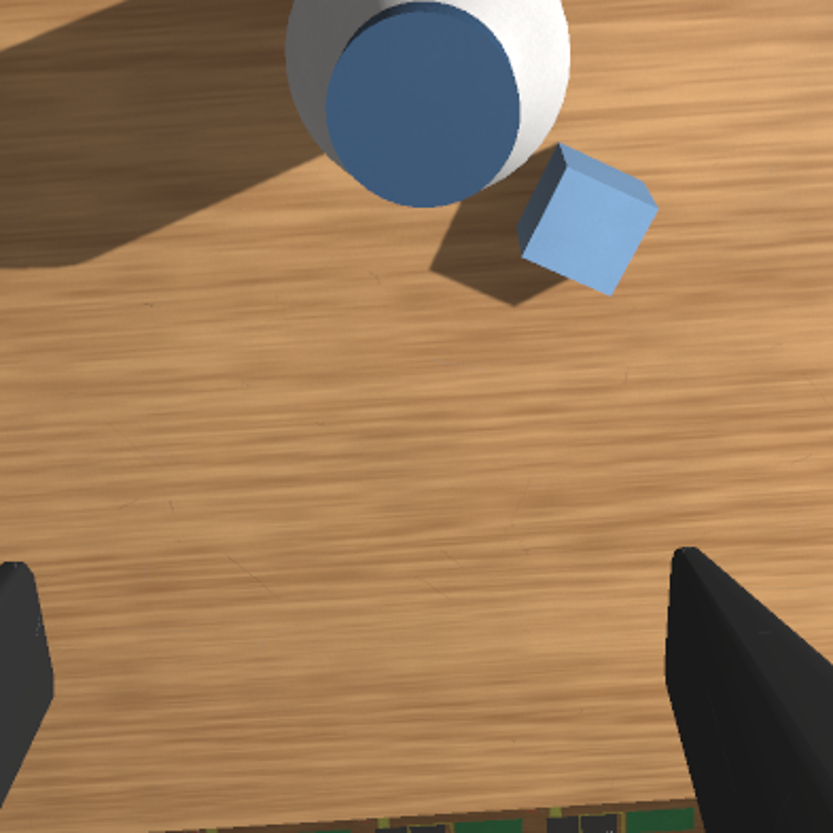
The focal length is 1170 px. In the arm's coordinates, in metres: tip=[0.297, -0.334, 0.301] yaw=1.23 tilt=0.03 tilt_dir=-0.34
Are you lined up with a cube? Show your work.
Cube: pixel (586, 219)
Going straight down, the gripper lands at: (418, 94)
Error right in the picture ≈ 0.045 m
Error up in the picture ≈ -0.029 m
Picture right, in the arm's axes = (cos(yaw), sin(yaw)) = (cos(1.23), sin(1.23)) = (0.334, 0.942)
Picture up, in the arm's axes = (-sin(yaw), cos(yaw)) = (-0.942, 0.334)
Move = error right × picture right + error up × picture up = 0.045 × (0.334, 0.942) + (-0.029) × (-0.942, 0.334) = (0.042, 0.033) m
New position = tip + move = (0.297, -0.334) + (0.042, 0.033) = (0.339, -0.301) m
Distance to move = √(0.042² + 0.033²) = 0.053 m
Lined up (within 0.02 m)? 0.053 ≥ 0.02, so no
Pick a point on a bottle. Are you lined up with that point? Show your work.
Bottle: pixel (422, 58)
Going straight down, the gripper lands at: (418, 94)
Error right in the picture ≈ 0.006 m
Error up in the picture ≈ 0.035 m
Picture right, in the arm's axes = (cos(yaw), sin(yaw)) = (cos(1.23), sin(1.23)) = (0.334, 0.942)
Picture up, in the arm's axes = (-sin(yaw), cos(yaw)) = (-0.942, 0.334)
Move = error right × picture right + error up × picture up = 0.006 × (0.334, 0.942) + 0.035 × (-0.942, 0.334) = (-0.031, 0.017) m
New position = tip + move = (0.297, -0.334) + (-0.031, 0.017) = (0.266, -0.317) m
Distance to move = √((-0.031)² + 0.017²) = 0.035 m
Lined up (within 0.02 m)? 0.035 ≥ 0.02, so no
